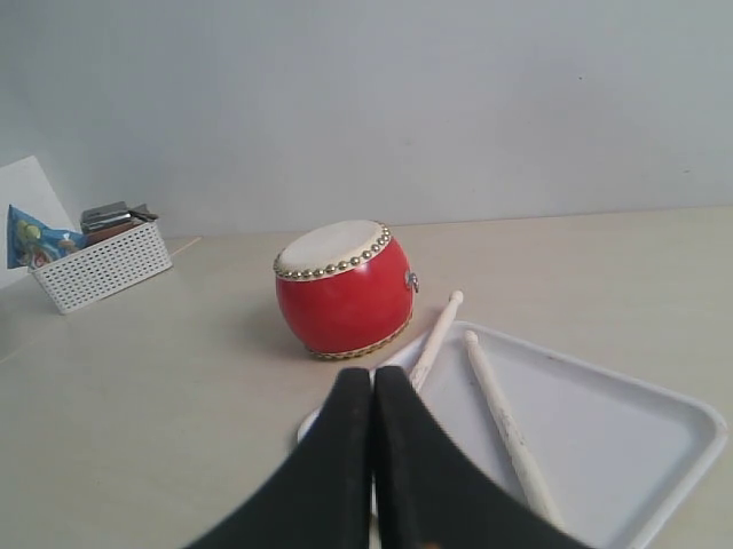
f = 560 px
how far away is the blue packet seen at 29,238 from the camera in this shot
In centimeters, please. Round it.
95 cm
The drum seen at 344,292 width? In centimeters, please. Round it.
13 cm
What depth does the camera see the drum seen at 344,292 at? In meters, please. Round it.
0.52 m
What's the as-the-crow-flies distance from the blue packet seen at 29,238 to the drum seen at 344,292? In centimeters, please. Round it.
69 cm
